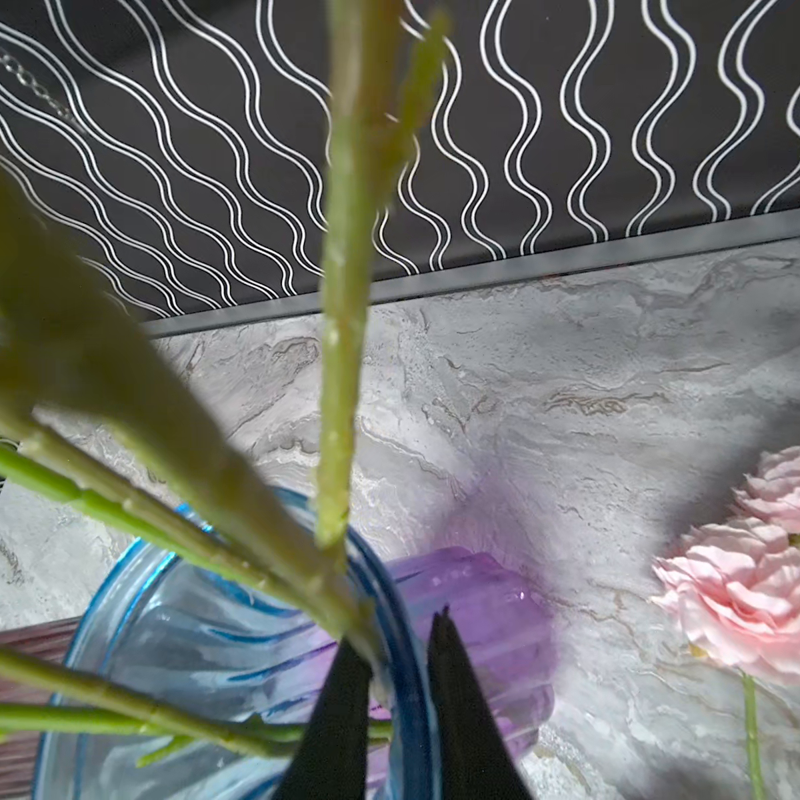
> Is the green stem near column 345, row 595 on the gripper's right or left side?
left
